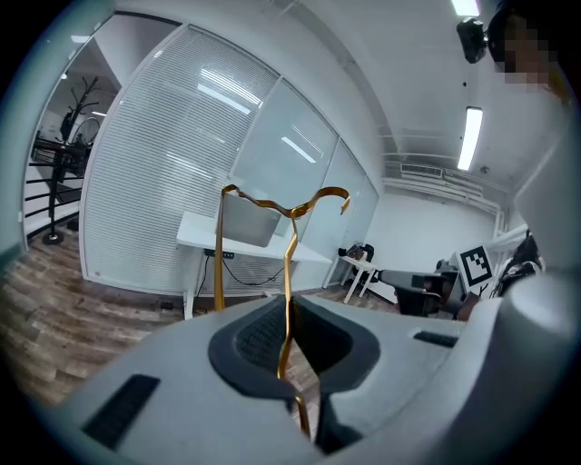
The depth at the spot at [363, 185] is eight feet.
The depth at the spot at [322, 274] is eight feet.
The depth at the spot at [365, 116] is six feet.
The depth at the spot at [331, 238] is seven feet.
